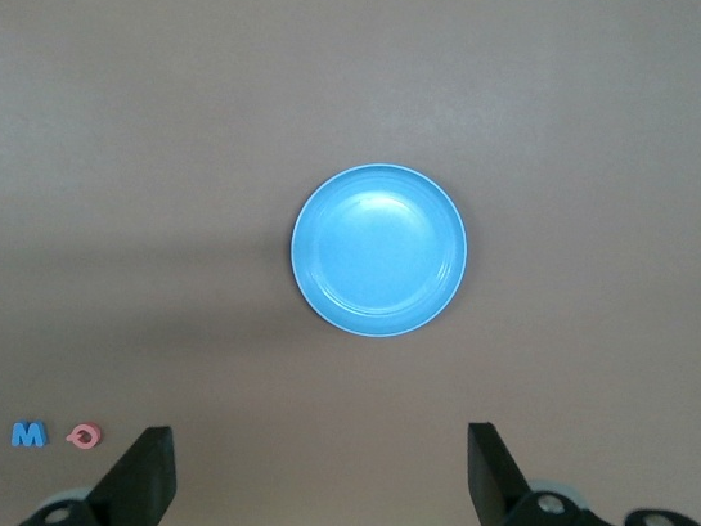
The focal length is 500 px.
the surface at (627, 167) camera depth - 0.563 m
camera range to the surface at (495, 5) - 0.533 m
3D dist the surface at (378, 140) to the surface at (495, 5) - 0.194 m
the surface at (399, 228) z distance from camera - 0.576 m
